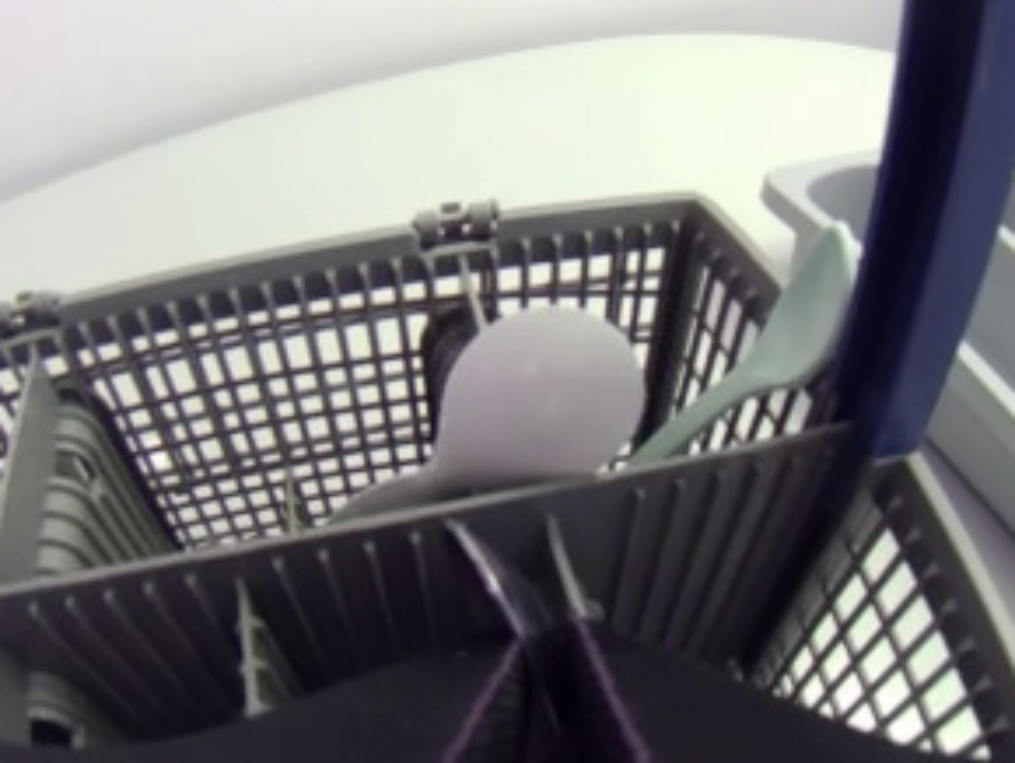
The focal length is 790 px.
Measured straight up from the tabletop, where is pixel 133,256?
0.000m.
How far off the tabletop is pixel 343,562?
0.113m.
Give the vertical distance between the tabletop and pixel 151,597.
0.114m.
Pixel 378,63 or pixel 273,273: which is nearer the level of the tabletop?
Pixel 378,63.
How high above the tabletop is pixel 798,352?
0.124m.
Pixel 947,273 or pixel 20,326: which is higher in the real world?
Pixel 947,273.
